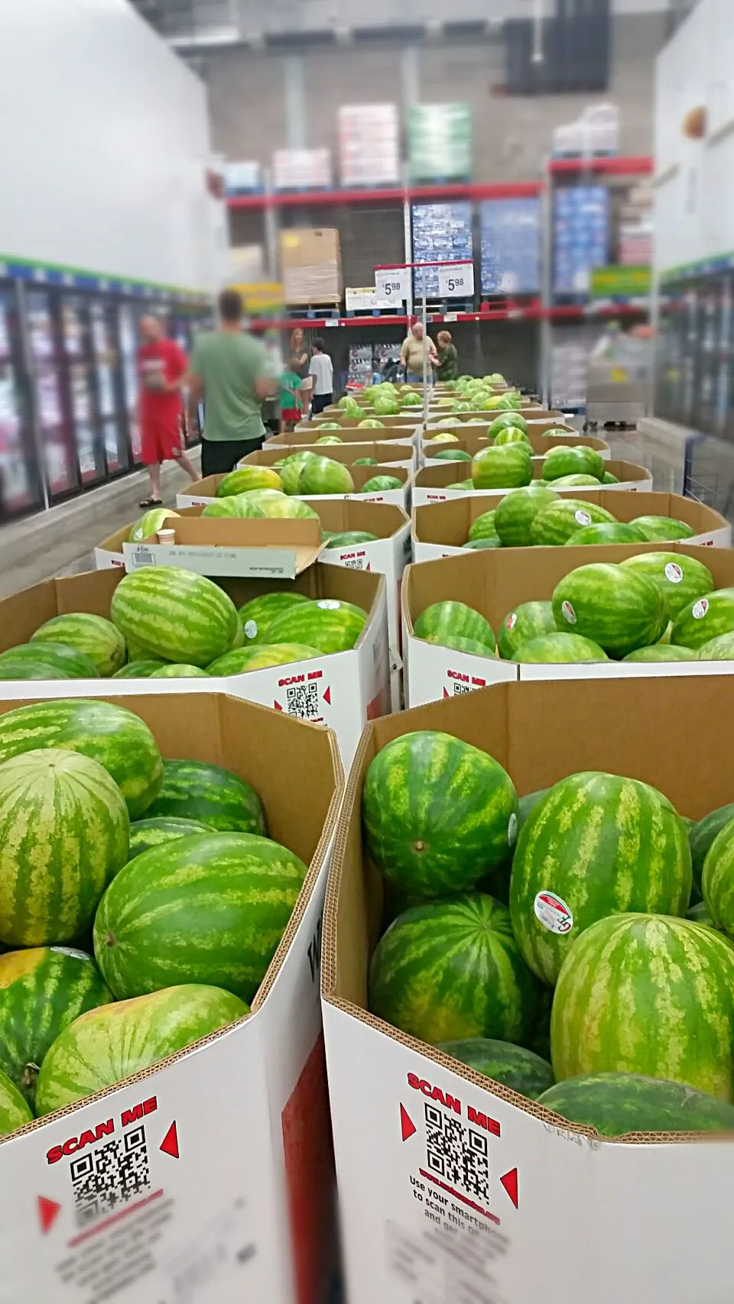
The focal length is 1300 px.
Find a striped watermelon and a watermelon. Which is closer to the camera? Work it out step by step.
Striped watermelon: at (129, 1041), depth ≈ 181.1 cm
Watermelon: at (593, 862), depth ≈ 201.7 cm
Depths: 181.1 < 201.7
Answer: striped watermelon
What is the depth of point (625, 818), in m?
2.04
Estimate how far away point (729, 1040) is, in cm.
181.6
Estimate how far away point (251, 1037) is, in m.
1.68
